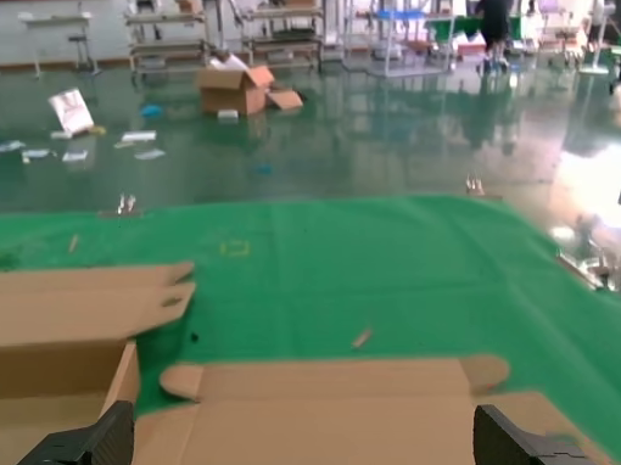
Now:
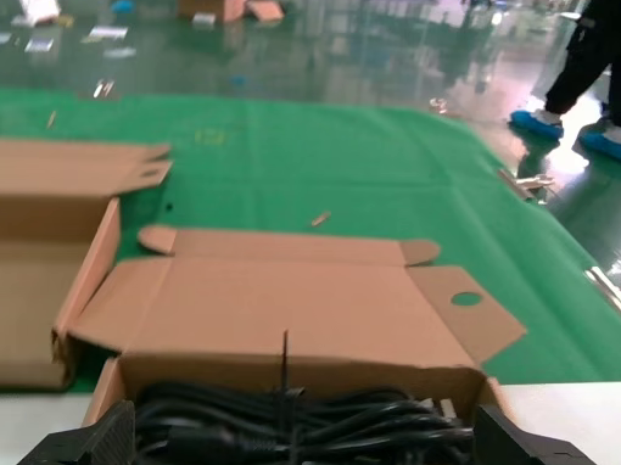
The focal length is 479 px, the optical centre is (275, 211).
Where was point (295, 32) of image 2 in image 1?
[316, 116]
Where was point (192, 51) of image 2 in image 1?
[219, 145]
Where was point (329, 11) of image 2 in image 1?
[347, 93]
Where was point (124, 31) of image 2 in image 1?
[153, 133]
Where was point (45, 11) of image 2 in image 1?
[81, 123]
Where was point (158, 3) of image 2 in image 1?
[184, 103]
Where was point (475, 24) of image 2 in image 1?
[493, 89]
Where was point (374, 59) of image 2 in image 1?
[397, 134]
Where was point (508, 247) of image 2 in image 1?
[590, 355]
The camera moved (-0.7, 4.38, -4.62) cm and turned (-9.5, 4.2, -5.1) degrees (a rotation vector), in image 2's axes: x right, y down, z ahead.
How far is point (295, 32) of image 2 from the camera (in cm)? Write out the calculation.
Same point in image 1: (316, 116)
Lens distortion: small
With the camera's turn undone = (316, 116) rotated by (9.5, -4.2, 5.1) degrees = (294, 33)
Parallax in x = 294 - 295 = -1 px, too small to triangulate
Depth by eye ≈ 433.7 cm
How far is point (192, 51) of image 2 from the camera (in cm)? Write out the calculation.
Same point in image 1: (219, 145)
Lens distortion: small
With the camera's turn undone = (219, 145) rotated by (9.5, -4.2, 5.1) degrees = (190, 54)
Parallax in y = 54 - 51 = 3 px, too small to triangulate
Depth by eye ≈ 358.0 cm
